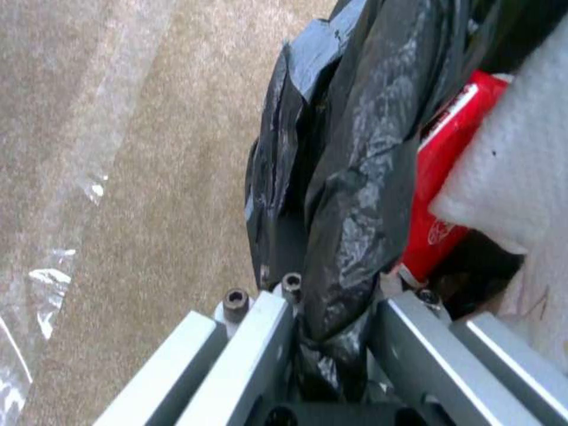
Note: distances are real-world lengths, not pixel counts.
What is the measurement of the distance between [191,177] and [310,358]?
0.326 m

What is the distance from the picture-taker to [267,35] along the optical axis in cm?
46.9

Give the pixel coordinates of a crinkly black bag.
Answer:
[349, 194]

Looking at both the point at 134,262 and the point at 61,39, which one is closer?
the point at 134,262

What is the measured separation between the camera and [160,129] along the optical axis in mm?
382

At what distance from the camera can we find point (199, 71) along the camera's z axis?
419mm

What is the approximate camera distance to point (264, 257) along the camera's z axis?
0.413 ft

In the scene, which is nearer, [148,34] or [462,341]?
[462,341]

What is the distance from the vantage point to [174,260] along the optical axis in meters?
0.347

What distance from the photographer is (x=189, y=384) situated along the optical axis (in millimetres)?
69

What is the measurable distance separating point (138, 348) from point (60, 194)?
16.1 centimetres

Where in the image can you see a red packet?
(433,184)

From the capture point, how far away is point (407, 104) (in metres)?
0.075

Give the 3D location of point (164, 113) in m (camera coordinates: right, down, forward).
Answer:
(-0.159, -0.100, 0.388)

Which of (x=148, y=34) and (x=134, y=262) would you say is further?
(x=148, y=34)

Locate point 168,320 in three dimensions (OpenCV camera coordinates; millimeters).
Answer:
(-130, 92, 330)

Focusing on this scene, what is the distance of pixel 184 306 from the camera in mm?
339

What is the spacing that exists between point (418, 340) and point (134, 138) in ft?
1.253

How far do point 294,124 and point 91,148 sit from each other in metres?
0.344
